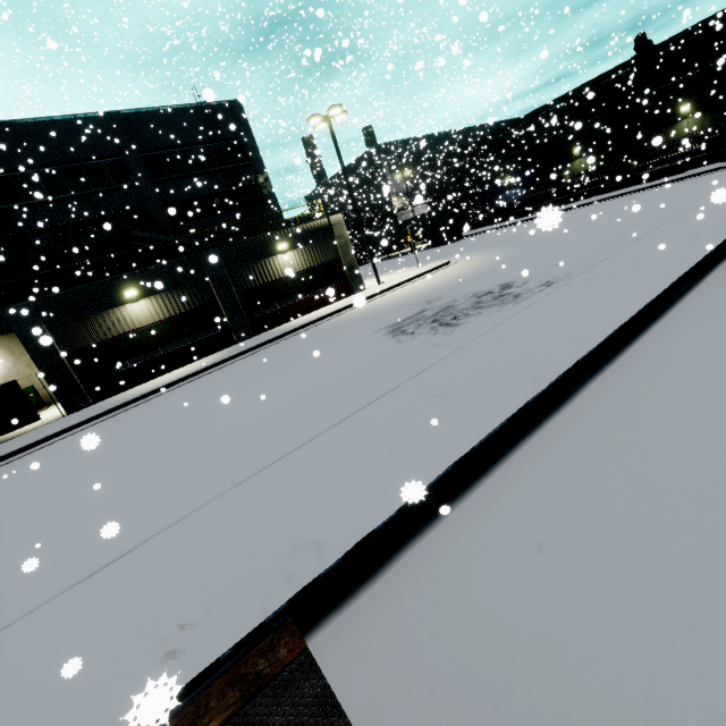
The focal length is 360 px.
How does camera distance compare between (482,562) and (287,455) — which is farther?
(287,455)

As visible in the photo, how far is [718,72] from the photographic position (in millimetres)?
25875

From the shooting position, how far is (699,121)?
27719 millimetres

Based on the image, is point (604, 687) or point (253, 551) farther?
point (253, 551)

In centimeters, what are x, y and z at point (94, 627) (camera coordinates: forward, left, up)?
(367, 272, -268)

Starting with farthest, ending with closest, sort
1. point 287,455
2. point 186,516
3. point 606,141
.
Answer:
point 606,141, point 287,455, point 186,516

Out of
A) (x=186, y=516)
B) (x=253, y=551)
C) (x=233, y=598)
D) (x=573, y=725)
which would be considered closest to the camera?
(x=573, y=725)

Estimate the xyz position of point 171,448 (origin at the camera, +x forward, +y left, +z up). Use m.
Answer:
(8.58, 4.52, -2.02)

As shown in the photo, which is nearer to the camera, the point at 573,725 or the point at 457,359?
the point at 573,725

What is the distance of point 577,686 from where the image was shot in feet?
7.93

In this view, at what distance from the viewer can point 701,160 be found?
2652 centimetres

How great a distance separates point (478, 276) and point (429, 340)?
820cm

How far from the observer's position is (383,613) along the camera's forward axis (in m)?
3.34

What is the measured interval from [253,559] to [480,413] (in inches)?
132

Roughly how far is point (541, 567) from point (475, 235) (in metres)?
40.7

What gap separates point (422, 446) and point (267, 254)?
18.2 m

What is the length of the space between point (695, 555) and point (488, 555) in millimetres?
1619

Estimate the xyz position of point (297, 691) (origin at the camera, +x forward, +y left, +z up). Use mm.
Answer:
(1451, 261, -1313)

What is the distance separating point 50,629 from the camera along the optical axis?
386 cm

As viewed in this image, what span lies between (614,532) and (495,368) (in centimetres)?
330

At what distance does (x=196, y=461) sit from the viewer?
7.43 m

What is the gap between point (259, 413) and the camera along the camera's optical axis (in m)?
8.86

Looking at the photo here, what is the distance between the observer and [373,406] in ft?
21.0
